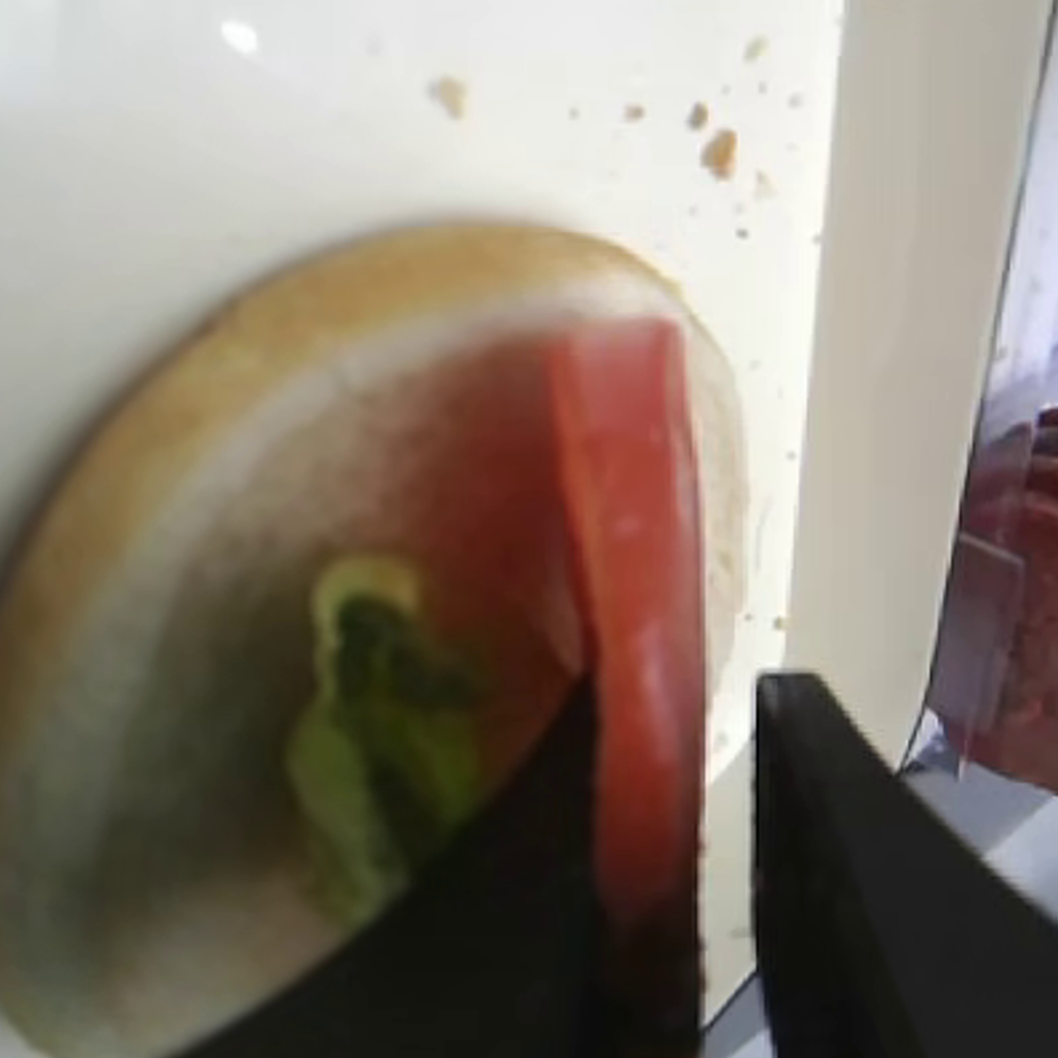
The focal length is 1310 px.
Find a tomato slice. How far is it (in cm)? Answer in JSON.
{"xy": [631, 610], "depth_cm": 9.7}
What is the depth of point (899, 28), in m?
0.164
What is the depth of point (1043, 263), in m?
0.181
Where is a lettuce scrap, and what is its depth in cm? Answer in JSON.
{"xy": [386, 741], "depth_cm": 11.7}
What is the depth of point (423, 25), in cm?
11.3
